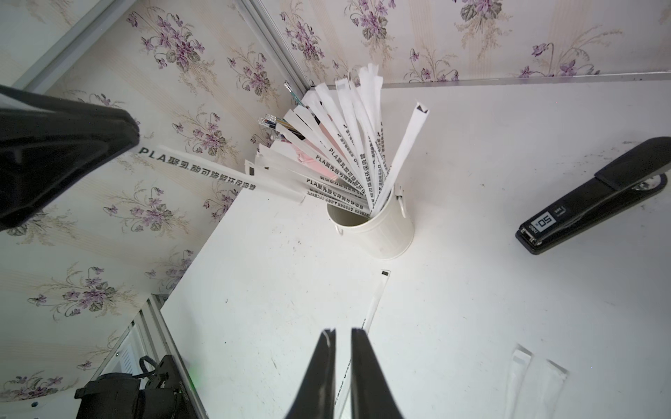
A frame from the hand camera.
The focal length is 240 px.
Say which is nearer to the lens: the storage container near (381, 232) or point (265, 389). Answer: storage container near (381, 232)
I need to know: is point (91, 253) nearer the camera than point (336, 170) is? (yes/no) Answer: no
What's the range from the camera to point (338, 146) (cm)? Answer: 32.3
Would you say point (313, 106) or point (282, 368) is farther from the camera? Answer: point (282, 368)
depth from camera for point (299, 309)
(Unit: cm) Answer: 40.1
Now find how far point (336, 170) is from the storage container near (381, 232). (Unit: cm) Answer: 10.1
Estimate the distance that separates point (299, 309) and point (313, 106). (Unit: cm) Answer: 30.2
